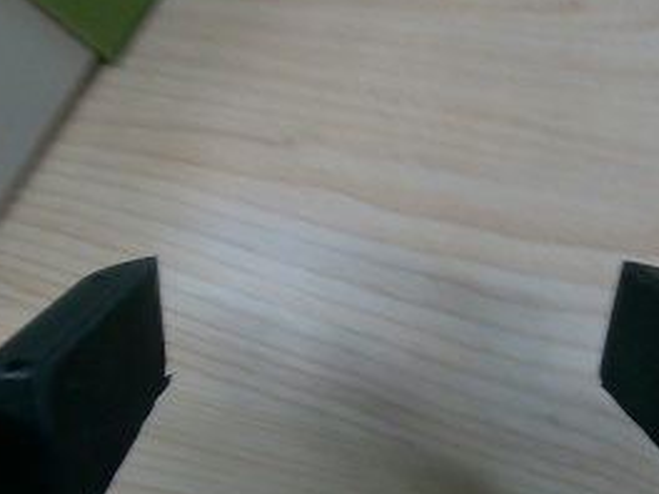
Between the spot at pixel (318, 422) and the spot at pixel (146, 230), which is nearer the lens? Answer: spot at pixel (318, 422)
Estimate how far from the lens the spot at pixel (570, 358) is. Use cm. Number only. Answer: 14.3
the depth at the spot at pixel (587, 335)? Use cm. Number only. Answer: 14.6
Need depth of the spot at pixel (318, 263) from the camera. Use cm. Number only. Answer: 16.3
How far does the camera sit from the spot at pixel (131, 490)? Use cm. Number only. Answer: 13.3
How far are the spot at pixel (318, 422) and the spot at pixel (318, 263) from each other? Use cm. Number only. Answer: 4.7
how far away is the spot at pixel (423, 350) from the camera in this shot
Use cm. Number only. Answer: 14.7
